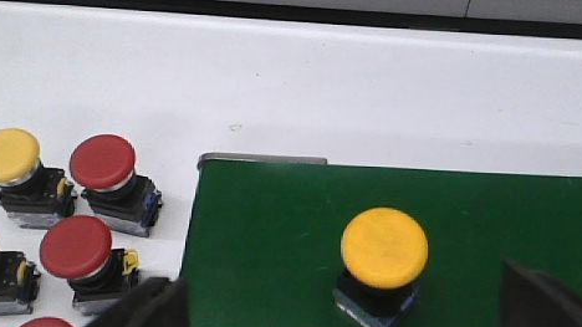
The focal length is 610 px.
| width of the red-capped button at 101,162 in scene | 1.4 in. |
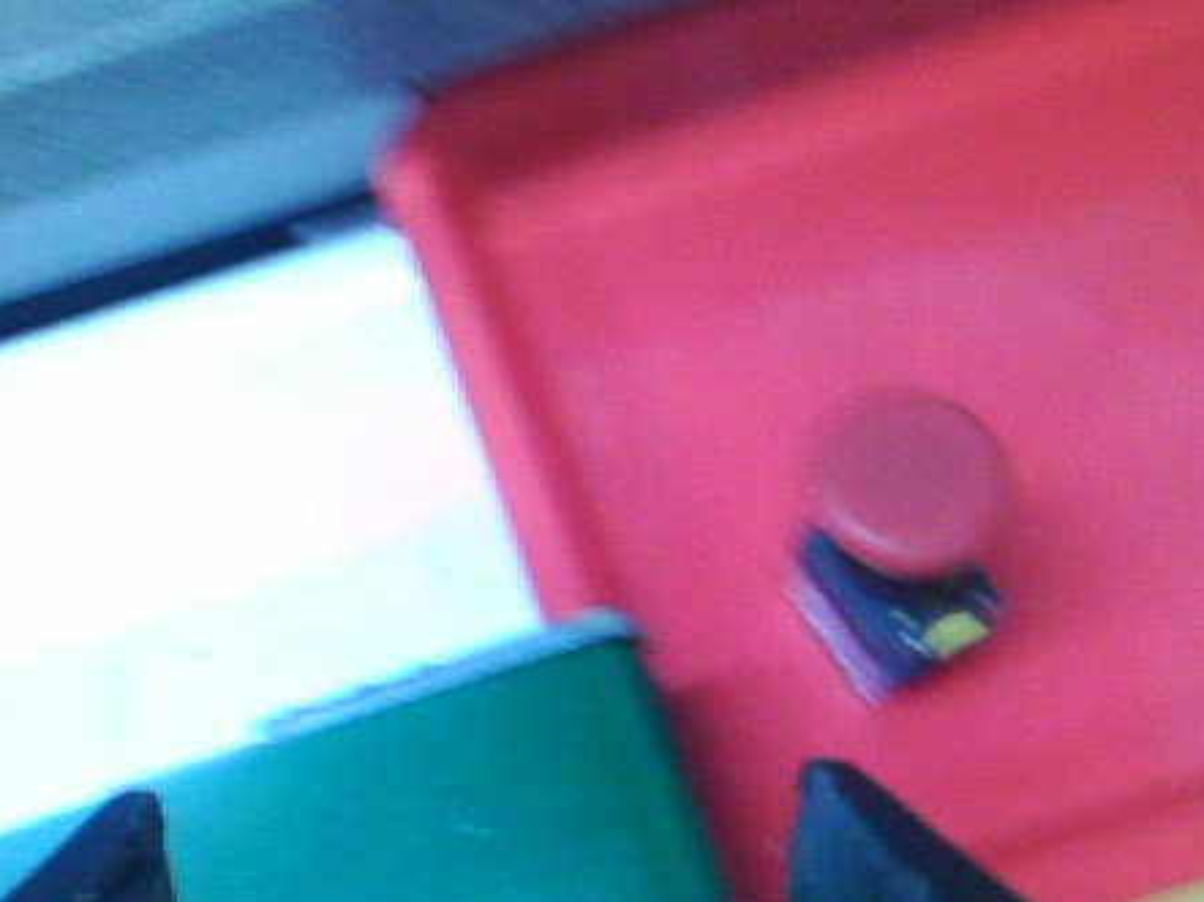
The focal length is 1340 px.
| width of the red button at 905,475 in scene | 1.5 in. |
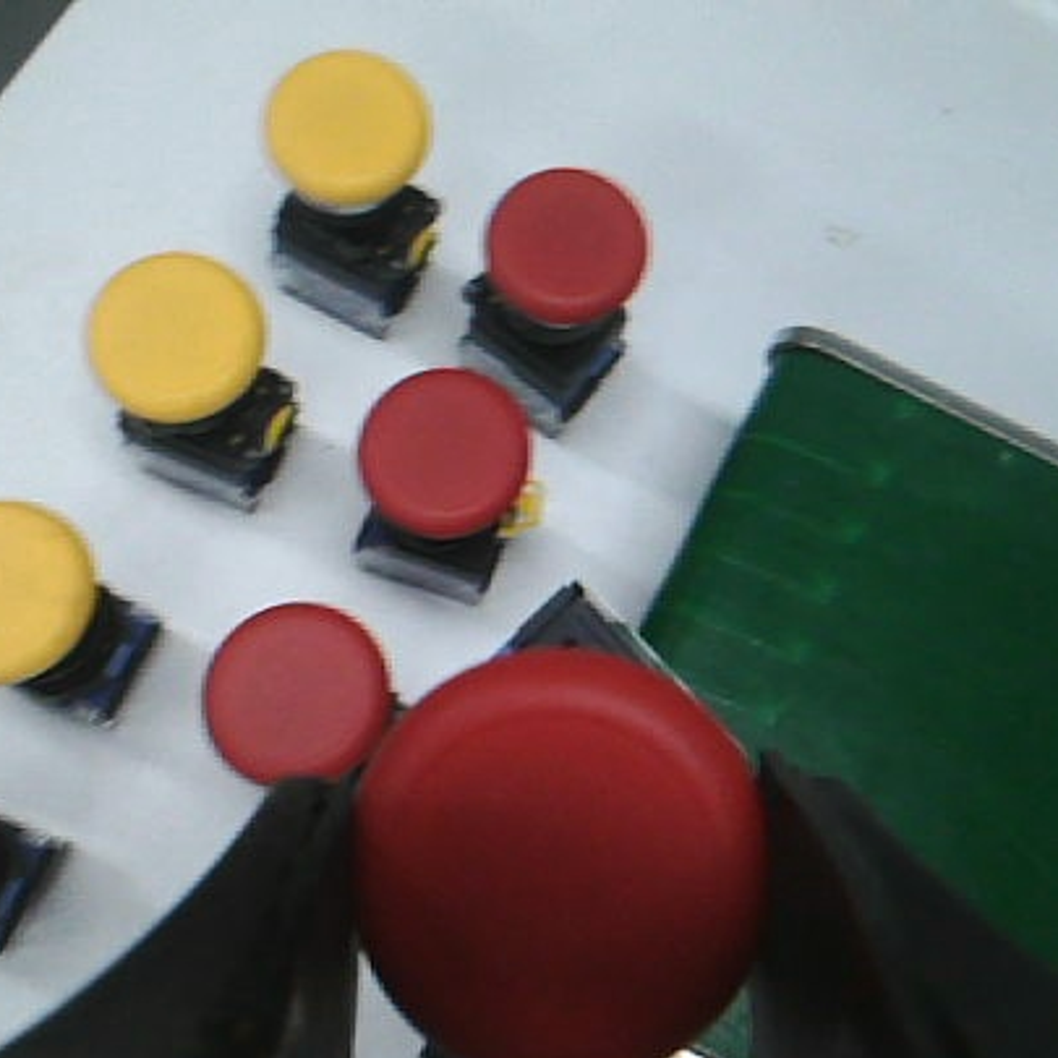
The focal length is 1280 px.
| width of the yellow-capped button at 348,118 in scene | 1.5 in. |
